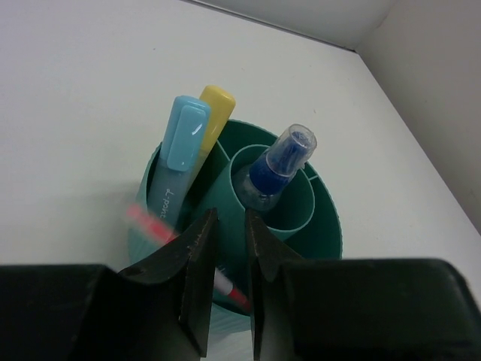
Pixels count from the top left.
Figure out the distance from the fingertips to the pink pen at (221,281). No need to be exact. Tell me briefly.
Straight-line range from the fingertips to the pink pen at (221,281): 5 cm.
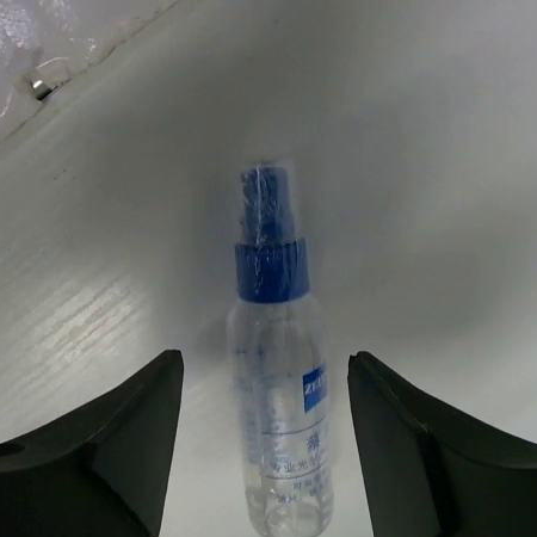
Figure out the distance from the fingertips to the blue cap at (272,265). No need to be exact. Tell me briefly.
Straight-line range from the fingertips to the blue cap at (272,265): 3 cm.
